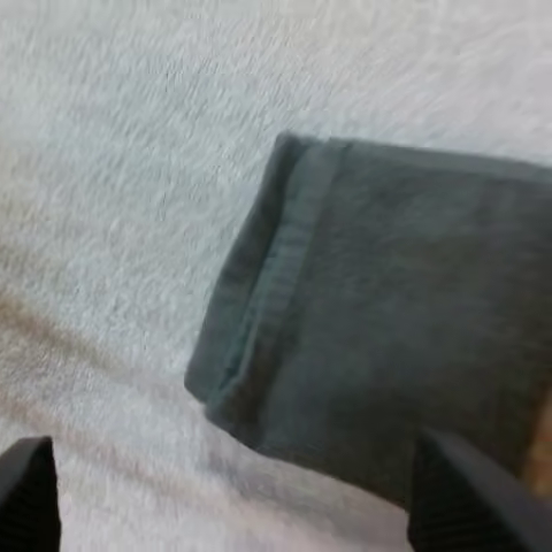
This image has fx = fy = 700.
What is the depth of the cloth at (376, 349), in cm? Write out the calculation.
True size: about 15.0 cm
Endpoints: (334, 477), (442, 153)
Apparent size = sqrt((442 - 334)^2 + (477 - 153)^2) = 342 px
Depth = focal length * true size / apparent size = 700 * 15.0 / 342 = 30.7 cm
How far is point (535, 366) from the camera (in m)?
0.276
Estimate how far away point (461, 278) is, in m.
0.289
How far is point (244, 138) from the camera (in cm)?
36.4
